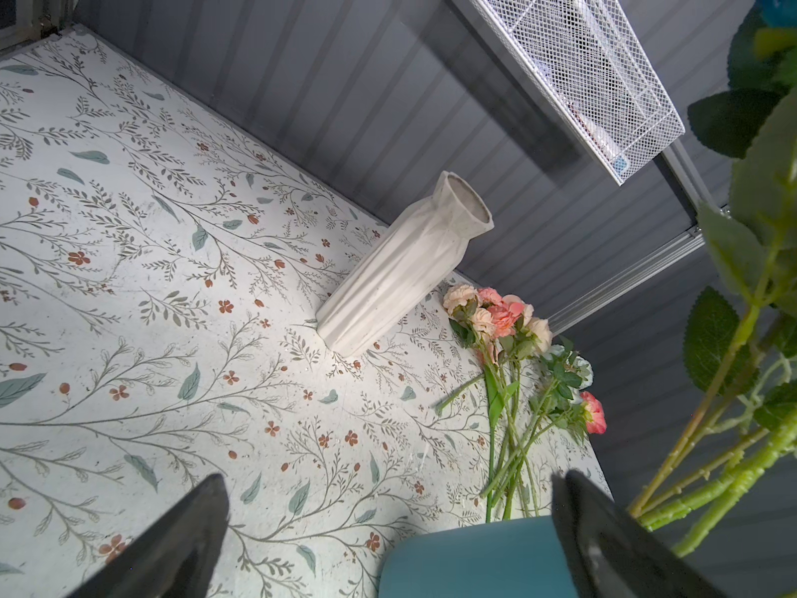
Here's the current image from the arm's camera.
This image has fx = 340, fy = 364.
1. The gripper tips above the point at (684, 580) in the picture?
Yes.
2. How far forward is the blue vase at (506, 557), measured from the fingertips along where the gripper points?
Approximately 7.3 cm.
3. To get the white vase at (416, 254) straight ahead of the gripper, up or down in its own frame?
Down.
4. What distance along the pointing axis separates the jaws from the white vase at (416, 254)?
Approximately 25.6 cm.
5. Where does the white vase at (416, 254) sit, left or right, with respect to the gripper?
Right.
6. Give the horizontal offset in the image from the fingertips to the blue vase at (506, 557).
Right by 8.3 cm.
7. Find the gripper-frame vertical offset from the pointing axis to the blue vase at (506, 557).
Down by 17.1 cm.
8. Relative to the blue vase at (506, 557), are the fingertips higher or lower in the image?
Higher.
